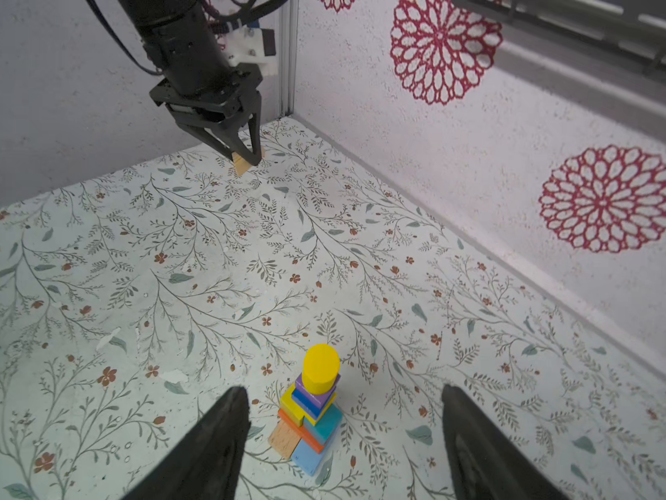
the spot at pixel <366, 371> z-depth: 0.38 meters
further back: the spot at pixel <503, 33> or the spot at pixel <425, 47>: the spot at pixel <425, 47>
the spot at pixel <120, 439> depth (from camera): 0.31 meters
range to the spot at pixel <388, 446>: 0.33 meters
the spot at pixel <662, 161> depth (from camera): 0.36 meters
